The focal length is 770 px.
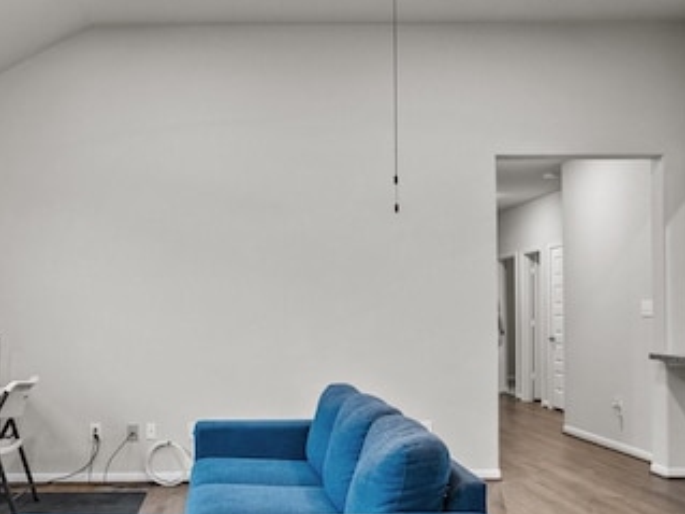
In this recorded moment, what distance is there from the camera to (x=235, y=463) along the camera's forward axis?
3.55 metres

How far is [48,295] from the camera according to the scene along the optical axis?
17.0 ft

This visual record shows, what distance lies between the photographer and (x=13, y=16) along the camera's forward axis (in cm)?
465

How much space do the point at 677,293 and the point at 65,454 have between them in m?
4.39

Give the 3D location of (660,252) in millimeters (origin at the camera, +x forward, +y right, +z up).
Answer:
(5796, 2184, 6)

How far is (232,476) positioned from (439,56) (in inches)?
138

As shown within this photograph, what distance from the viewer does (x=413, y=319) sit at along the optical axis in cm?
551

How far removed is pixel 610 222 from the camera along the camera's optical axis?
705 cm

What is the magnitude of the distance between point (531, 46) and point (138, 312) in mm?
3307

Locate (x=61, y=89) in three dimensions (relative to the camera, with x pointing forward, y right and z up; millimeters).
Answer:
(5310, -1975, 1174)

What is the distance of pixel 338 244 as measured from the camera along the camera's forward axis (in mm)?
5485

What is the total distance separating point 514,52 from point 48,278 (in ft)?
11.8

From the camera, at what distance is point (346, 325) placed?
17.9ft

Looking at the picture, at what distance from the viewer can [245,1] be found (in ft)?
16.7

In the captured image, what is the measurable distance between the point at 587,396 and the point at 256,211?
3778 millimetres

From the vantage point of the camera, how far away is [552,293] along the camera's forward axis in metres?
9.97

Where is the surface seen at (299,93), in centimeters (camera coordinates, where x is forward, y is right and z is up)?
(554, -32, 113)

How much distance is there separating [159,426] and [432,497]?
3445 millimetres
